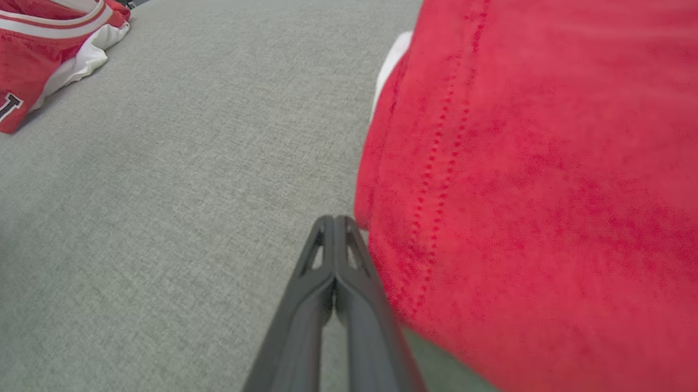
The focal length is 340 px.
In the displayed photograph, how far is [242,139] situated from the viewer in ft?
0.591

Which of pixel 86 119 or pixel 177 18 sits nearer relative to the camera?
pixel 86 119

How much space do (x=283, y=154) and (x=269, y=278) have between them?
0.065 m

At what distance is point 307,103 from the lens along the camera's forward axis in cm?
18.5

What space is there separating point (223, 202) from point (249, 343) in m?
0.069

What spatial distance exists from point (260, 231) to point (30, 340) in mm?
122

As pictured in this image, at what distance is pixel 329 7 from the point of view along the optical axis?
267 millimetres

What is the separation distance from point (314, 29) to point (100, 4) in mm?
255

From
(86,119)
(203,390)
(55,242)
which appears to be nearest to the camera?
(203,390)

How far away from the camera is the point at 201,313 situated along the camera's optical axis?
0.413ft

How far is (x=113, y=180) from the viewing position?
18.9cm

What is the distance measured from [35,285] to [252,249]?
12.6 cm

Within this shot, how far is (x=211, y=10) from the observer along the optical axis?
33.4 centimetres

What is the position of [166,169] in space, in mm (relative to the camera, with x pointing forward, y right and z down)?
(181, -101, -15)

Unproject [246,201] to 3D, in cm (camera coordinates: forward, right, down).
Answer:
(15.3, -4.7, 0.2)

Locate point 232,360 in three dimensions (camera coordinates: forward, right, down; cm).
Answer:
(11.2, -4.0, 5.7)

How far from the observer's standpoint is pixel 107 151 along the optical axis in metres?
0.209

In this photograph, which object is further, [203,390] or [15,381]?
[15,381]

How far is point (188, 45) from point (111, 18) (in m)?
0.143

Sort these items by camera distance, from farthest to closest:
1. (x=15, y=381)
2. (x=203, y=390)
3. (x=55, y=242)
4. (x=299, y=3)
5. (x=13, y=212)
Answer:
(x=299, y=3) > (x=13, y=212) > (x=55, y=242) > (x=15, y=381) > (x=203, y=390)

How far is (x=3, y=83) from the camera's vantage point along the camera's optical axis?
25.3 cm

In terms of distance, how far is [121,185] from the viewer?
0.604 ft

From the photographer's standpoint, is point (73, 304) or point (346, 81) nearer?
point (73, 304)
